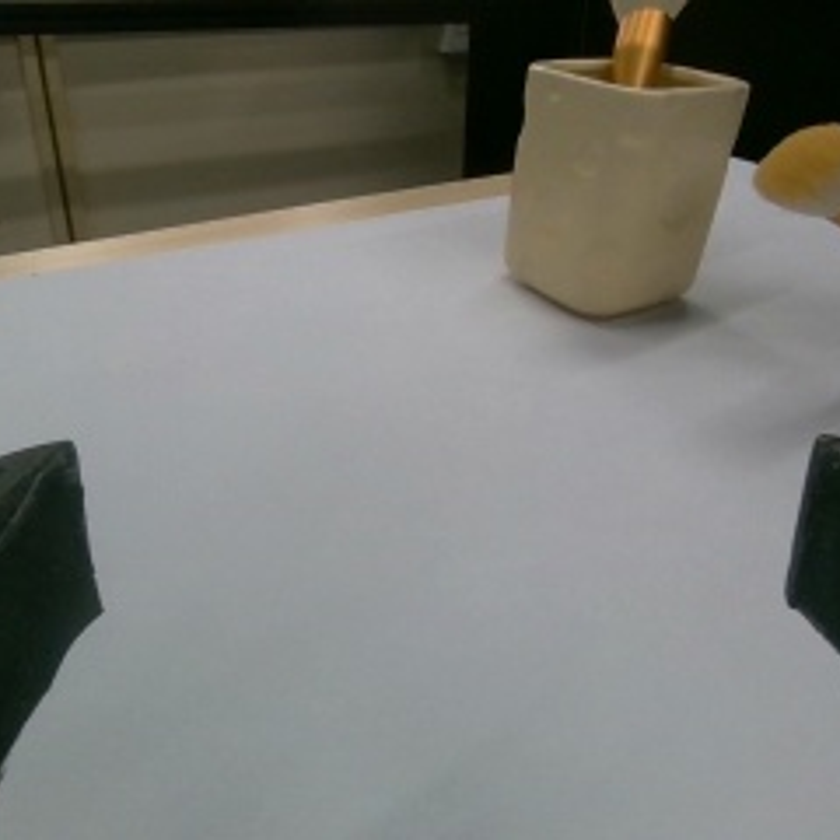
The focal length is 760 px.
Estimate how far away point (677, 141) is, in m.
0.329
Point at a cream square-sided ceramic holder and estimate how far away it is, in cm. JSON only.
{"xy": [624, 148], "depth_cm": 32.9}
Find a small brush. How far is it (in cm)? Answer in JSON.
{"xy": [820, 180], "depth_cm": 26.4}
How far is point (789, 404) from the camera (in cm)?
31.8
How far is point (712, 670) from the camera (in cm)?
20.1
